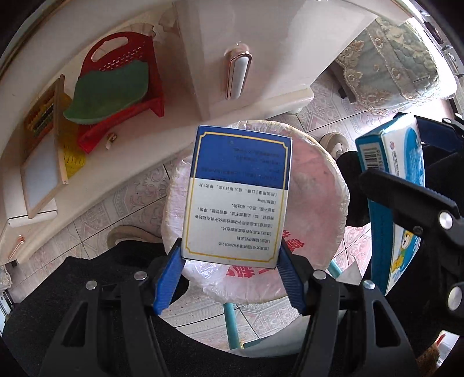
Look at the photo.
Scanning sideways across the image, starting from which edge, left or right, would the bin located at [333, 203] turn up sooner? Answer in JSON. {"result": "right"}
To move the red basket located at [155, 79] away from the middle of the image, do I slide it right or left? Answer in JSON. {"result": "left"}
